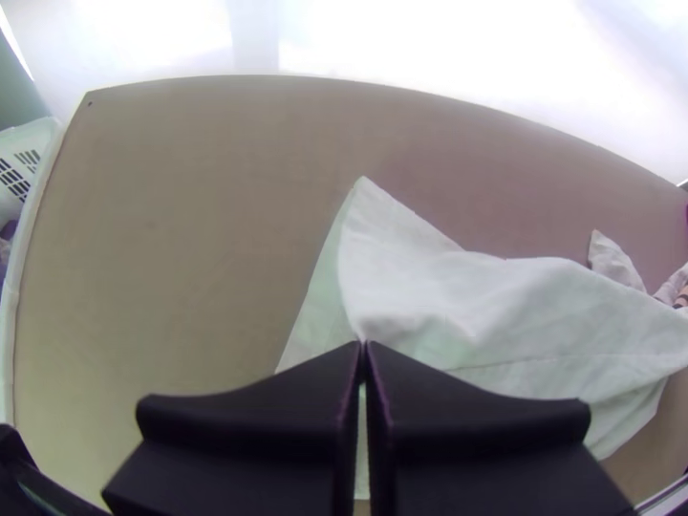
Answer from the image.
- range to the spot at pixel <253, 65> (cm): 54.6
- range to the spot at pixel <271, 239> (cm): 27.5
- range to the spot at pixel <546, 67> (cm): 46.9
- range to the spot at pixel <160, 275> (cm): 25.5
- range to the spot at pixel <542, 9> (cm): 36.4
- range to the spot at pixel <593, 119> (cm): 53.5
